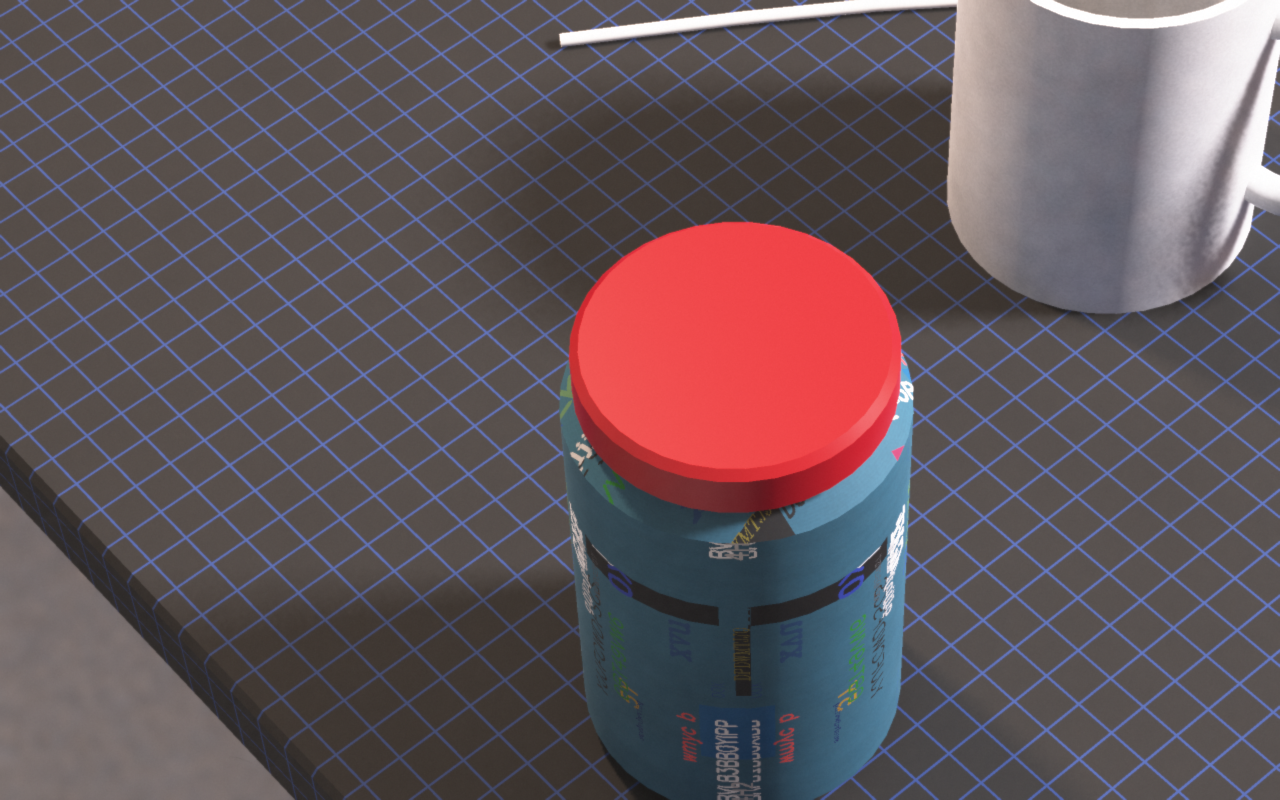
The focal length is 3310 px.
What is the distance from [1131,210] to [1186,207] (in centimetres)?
1.6

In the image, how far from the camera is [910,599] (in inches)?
33.21

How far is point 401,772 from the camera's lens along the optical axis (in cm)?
81.8

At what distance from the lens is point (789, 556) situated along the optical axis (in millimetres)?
717

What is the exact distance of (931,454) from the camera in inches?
34.30

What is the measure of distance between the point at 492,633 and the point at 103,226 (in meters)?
0.180

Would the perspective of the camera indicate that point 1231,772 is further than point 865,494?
Yes

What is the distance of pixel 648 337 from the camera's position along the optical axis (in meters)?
0.720

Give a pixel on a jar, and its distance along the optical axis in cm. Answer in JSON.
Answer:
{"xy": [738, 511], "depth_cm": 70.6}

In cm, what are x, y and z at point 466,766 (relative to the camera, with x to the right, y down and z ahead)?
(-4.3, 9.1, 81.8)

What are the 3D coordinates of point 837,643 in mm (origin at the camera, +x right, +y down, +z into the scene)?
(45, 55, 753)

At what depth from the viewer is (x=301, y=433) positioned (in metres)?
0.883

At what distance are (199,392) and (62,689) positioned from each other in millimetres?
969

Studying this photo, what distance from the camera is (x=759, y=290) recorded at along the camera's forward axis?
72.7 centimetres

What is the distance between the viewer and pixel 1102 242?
2.870 feet

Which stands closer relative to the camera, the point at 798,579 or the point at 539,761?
the point at 798,579

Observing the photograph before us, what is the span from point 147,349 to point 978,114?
0.234 m

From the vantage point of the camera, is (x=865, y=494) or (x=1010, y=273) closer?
(x=865, y=494)
